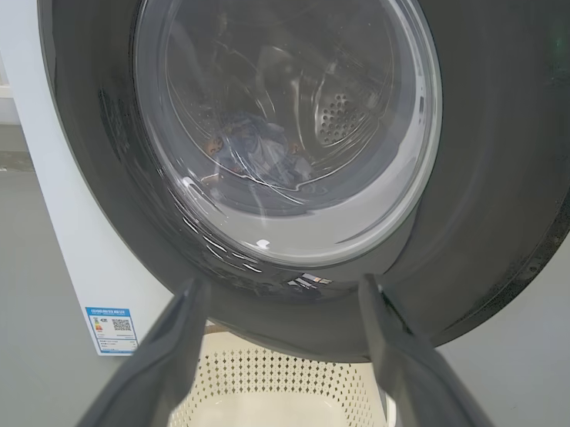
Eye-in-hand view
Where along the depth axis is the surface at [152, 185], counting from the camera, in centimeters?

42.0 centimeters

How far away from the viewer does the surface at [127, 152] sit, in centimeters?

39.7 centimeters

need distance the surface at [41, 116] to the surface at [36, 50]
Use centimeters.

6.8 centimeters

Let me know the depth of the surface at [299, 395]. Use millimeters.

575 millimeters

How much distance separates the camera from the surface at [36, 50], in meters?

0.362 meters

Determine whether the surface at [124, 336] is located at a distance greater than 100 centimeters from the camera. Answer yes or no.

No

